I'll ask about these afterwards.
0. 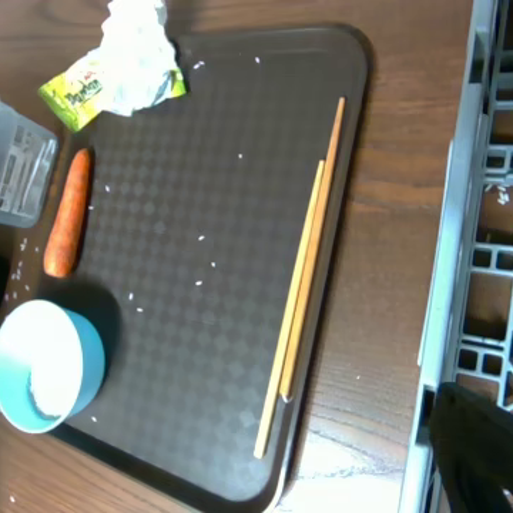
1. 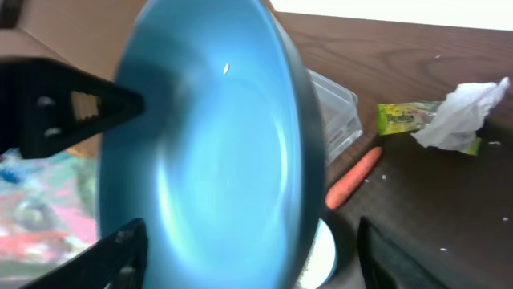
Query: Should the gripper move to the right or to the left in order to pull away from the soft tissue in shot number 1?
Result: left
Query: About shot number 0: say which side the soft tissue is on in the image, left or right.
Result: left
